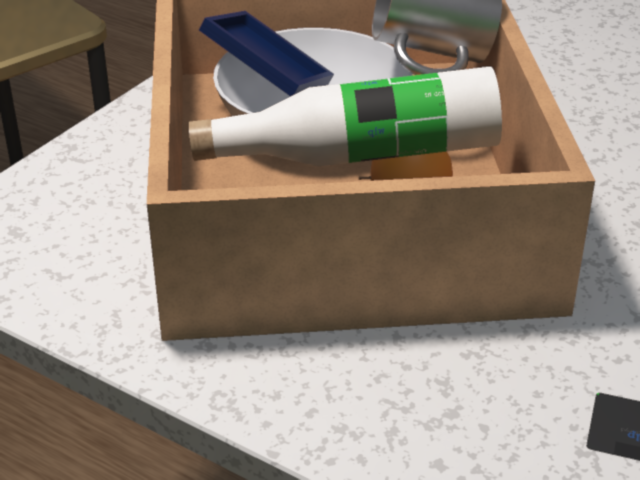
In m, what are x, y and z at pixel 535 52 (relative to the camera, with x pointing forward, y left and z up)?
(1.180, -0.219, 0.191)

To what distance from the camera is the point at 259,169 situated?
3.289 feet

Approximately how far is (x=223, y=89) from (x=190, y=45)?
0.111 meters

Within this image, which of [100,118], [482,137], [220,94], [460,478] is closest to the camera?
[460,478]

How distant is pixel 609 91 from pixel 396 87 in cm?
34.1

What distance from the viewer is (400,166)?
898 millimetres

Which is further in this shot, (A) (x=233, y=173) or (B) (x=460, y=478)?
(A) (x=233, y=173)

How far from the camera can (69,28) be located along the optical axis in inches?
70.32

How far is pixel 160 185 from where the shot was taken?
775 millimetres

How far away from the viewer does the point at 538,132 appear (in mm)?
866

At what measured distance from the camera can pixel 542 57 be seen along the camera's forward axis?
117.1cm

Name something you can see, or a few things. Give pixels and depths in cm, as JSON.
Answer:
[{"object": "tray", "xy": [266, 52], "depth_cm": 104.6}, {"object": "mug", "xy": [437, 29], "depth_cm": 95.9}]

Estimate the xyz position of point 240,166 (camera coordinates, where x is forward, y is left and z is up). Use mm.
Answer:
(1006, 69, 64)

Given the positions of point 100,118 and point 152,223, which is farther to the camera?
point 100,118

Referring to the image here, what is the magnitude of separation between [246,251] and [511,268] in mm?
188

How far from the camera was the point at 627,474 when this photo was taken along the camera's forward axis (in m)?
0.730

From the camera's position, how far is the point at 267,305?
0.819m

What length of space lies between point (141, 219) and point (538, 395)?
35.8 cm
